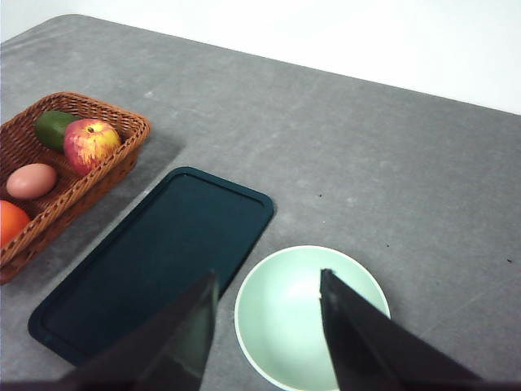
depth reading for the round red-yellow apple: 46 cm.
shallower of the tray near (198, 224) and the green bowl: The green bowl.
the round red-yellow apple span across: 7 cm.
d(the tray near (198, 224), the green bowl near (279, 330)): 16 cm.
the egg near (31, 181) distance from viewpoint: 46 cm.
